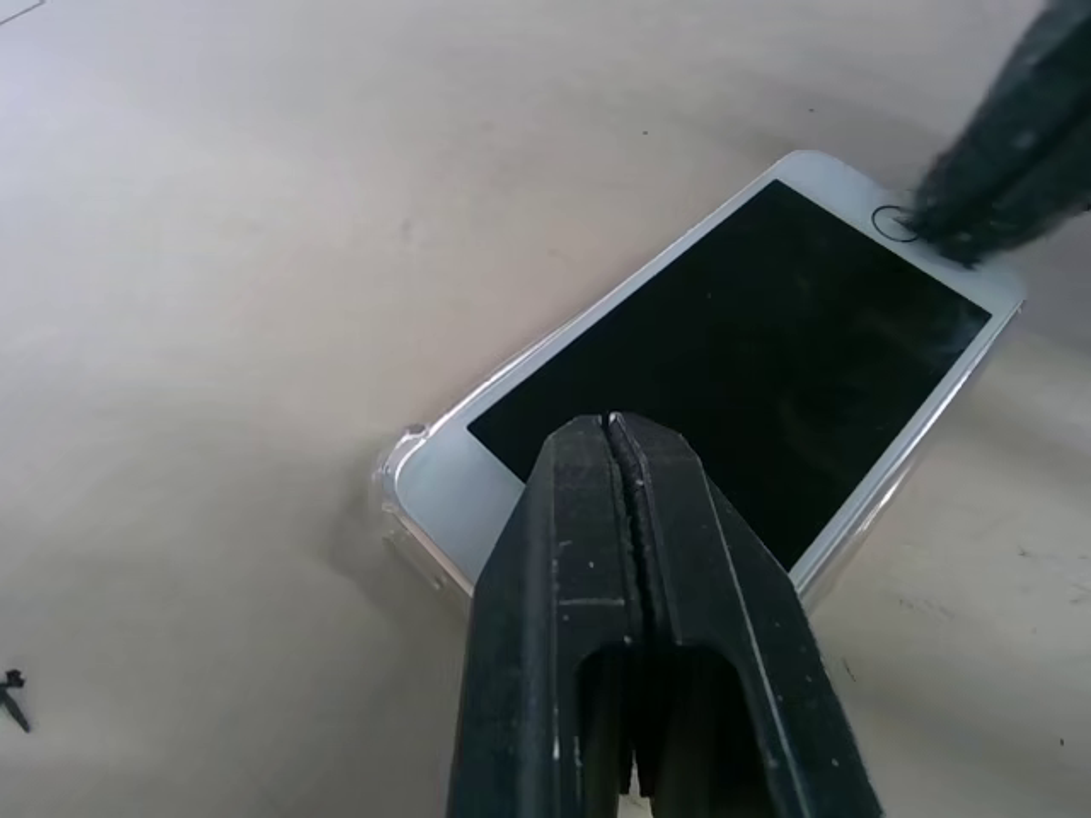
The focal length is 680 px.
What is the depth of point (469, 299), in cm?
12.7
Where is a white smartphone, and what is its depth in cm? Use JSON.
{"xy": [802, 259], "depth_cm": 13.6}
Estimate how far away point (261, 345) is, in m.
0.116
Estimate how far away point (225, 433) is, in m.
0.106
